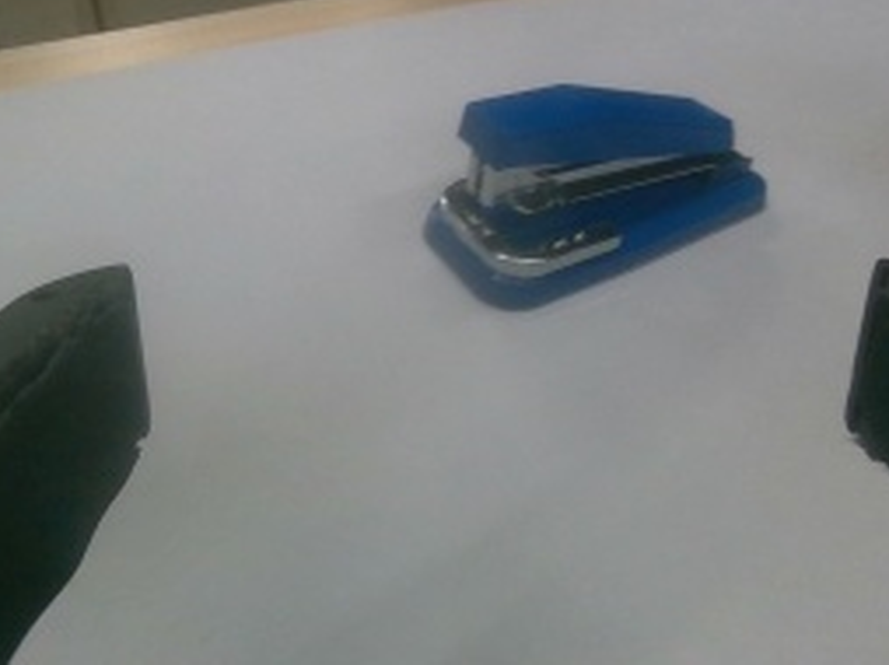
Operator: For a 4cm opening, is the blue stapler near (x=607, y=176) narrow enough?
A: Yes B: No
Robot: B
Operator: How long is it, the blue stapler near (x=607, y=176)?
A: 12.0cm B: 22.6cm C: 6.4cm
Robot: A
